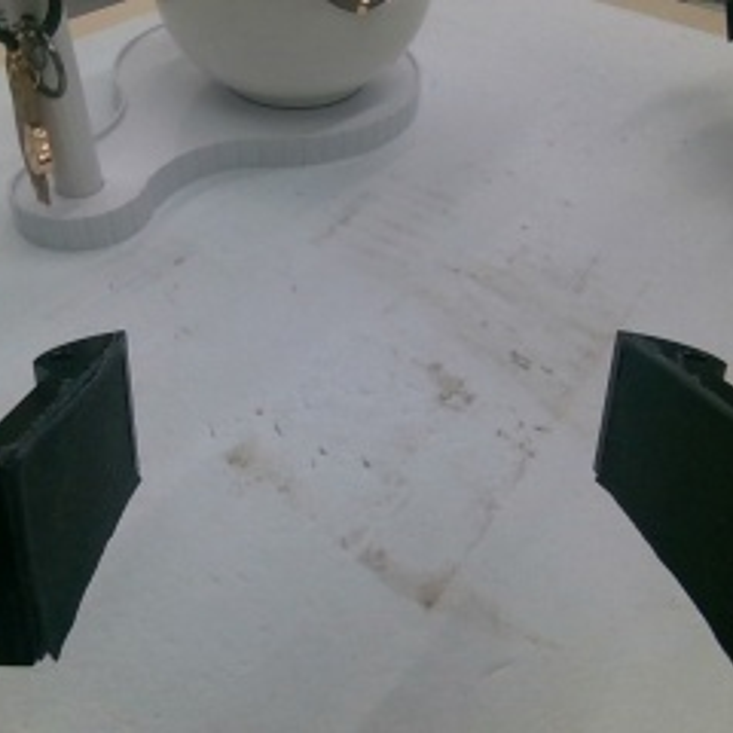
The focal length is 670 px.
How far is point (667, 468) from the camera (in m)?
0.091
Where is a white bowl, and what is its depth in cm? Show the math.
Position in the image: (297, 53)
Endpoints: (184, 53), (401, 53)
Size in the image = 401 - 184 = 217 px
Physical size ≈ 10.2 cm
Distance from the camera = focal length · physical size / size in the image = 670 · 10.2 / 217 = 31.5 cm
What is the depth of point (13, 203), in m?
0.271
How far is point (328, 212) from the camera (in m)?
0.295
